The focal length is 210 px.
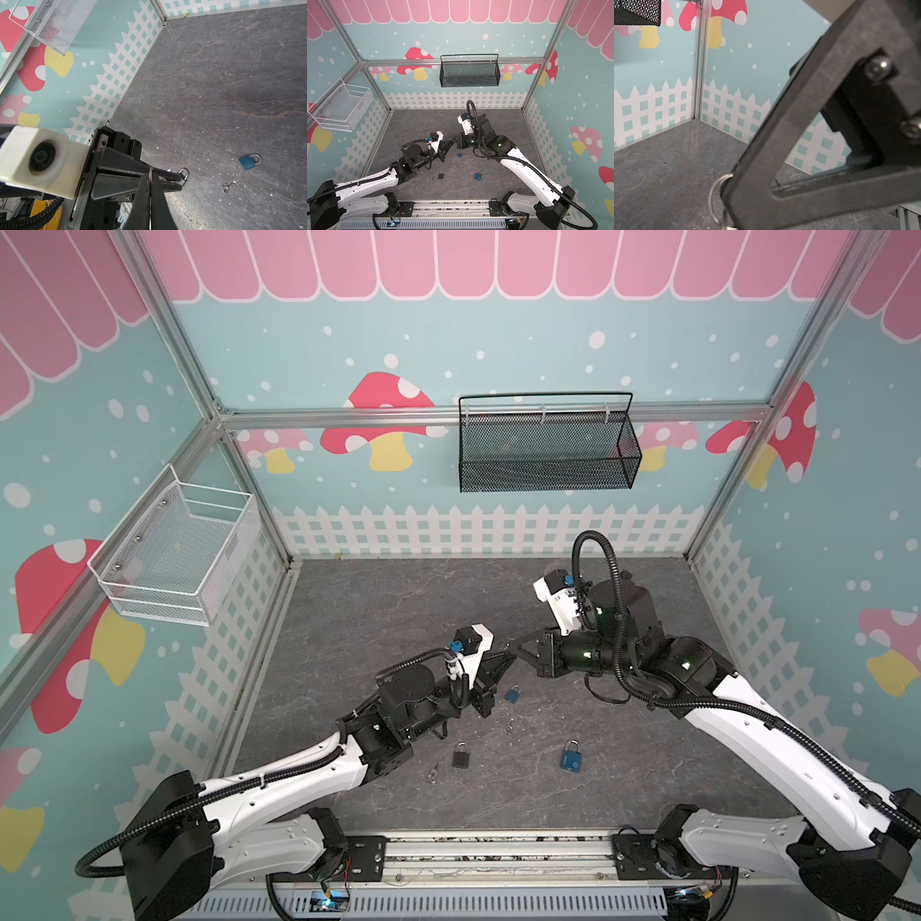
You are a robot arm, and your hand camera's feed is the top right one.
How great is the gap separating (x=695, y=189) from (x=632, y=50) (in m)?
0.410

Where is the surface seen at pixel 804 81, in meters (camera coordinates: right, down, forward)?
(0.011, -0.010, 0.074)

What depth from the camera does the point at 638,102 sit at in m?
0.606

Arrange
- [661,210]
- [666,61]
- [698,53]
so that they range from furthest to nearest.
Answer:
[698,53]
[666,61]
[661,210]

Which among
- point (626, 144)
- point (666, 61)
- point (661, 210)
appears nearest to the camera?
point (661, 210)

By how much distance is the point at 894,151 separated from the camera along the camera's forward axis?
3.35 inches

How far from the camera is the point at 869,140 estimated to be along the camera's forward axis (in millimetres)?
96

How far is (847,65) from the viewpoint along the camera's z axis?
0.073 meters

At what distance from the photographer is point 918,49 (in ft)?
0.246

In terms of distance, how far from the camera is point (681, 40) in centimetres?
70.3

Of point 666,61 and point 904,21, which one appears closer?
point 904,21

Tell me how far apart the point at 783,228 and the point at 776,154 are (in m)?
0.022

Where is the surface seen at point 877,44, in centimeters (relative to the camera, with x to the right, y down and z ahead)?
(3.2, -2.0, 7.4)

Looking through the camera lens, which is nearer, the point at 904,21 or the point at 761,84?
the point at 904,21

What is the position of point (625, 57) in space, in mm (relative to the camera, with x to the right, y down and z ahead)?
(-400, -155, 532)

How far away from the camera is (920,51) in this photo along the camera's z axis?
7.5 centimetres

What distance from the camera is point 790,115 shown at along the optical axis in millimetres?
72

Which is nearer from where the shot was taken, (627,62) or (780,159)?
(780,159)

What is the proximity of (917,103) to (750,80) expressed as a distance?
0.680 meters

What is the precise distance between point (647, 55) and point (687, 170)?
0.355 metres

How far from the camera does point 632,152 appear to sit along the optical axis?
54.2 centimetres

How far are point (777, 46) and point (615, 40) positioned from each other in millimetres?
458

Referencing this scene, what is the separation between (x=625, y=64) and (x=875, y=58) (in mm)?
648
